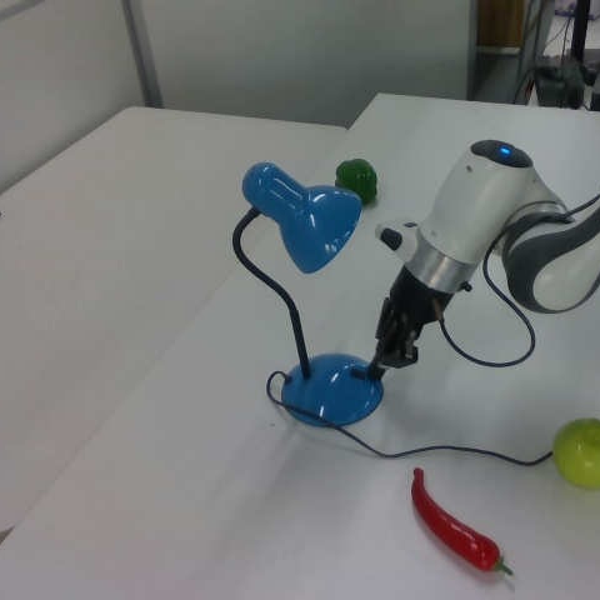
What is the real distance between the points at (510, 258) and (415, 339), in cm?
17.2
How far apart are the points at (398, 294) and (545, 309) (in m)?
0.19
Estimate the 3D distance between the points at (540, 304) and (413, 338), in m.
0.19
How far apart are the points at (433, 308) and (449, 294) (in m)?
0.03
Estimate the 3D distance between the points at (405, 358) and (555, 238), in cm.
24.6
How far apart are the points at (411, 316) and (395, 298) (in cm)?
3.1
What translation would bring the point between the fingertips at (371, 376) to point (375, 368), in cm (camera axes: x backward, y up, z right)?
2.2, 1.4, 0.5
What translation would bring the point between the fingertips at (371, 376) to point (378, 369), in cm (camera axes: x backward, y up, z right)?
2.5, 1.2, 0.8
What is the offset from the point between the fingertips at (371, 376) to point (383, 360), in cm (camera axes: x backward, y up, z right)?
5.4, 2.6, 1.5
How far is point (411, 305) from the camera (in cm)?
93.1
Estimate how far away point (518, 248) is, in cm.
84.1
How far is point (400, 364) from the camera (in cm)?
96.4
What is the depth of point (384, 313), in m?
1.03
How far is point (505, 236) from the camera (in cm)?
88.1
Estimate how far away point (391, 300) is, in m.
0.95
